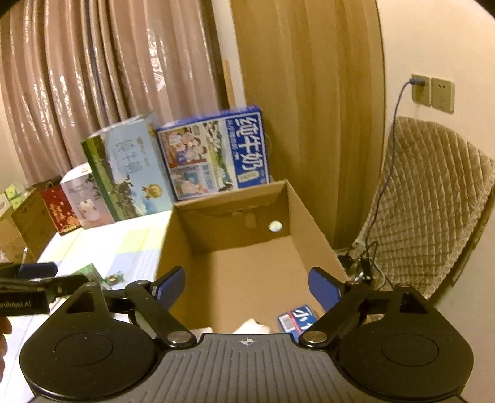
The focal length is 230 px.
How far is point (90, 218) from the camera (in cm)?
61.9
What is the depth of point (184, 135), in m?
0.573
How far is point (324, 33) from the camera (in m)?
0.519
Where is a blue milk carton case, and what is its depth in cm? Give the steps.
Position in the image: (215, 153)
Edges: (165, 163), (265, 143)
Size in the image = sqrt((265 - 165)^2 + (163 - 143)^2) = 102 px
Physical size: about 27.9 cm
Depth = focal length * physical size / size in the image = 230 * 27.9 / 102 = 62.9 cm
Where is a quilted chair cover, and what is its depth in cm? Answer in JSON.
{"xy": [433, 200], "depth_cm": 47.7}
